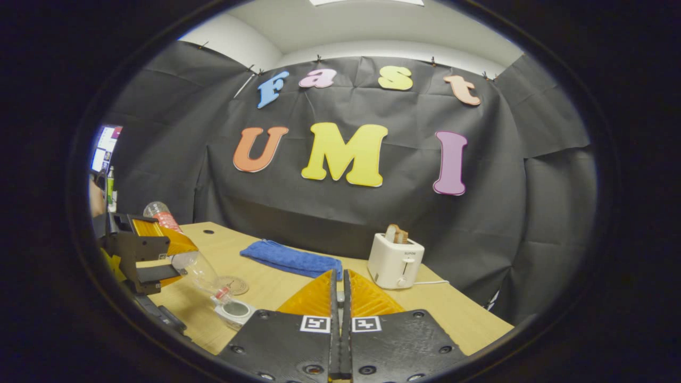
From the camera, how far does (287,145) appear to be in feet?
2.57

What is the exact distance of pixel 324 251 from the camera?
2.342 feet

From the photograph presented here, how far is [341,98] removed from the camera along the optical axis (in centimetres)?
76.8

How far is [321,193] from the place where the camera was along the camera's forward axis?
720 mm

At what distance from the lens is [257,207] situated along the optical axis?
743 mm

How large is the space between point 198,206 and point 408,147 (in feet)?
4.05

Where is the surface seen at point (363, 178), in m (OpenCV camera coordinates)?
(0.077, -0.078, 0.696)

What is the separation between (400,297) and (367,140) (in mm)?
691

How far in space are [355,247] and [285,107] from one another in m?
0.94

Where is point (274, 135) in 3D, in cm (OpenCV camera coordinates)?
(-37.4, -36.4, 80.5)

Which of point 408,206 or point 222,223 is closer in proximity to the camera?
point 408,206

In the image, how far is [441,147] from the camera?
60.3 centimetres

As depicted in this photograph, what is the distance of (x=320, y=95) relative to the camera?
78.7 centimetres

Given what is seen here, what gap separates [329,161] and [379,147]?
0.23 metres

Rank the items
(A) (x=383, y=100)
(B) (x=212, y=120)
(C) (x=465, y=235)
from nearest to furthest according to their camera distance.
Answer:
(C) (x=465, y=235), (A) (x=383, y=100), (B) (x=212, y=120)

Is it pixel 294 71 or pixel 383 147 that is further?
pixel 294 71

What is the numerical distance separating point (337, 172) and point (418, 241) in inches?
18.77

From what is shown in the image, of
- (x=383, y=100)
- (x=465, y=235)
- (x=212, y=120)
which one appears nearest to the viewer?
(x=465, y=235)

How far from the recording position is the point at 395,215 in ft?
2.14

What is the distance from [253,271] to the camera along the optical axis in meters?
0.42

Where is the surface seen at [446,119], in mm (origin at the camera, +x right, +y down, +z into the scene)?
(480, -404, 614)

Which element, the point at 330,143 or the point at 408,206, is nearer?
the point at 408,206

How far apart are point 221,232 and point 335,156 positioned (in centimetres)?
71.6
